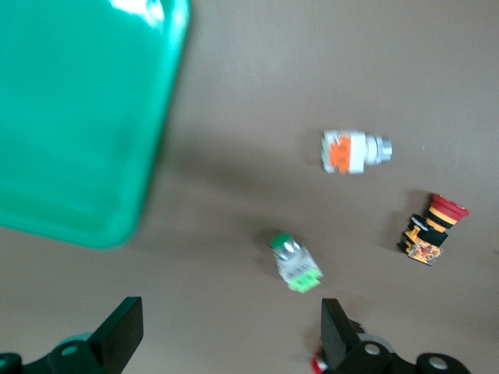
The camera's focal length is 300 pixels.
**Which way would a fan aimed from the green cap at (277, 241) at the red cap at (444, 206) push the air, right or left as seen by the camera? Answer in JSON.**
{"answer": "right"}

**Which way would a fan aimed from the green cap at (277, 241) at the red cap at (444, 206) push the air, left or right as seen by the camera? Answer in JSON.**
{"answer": "right"}

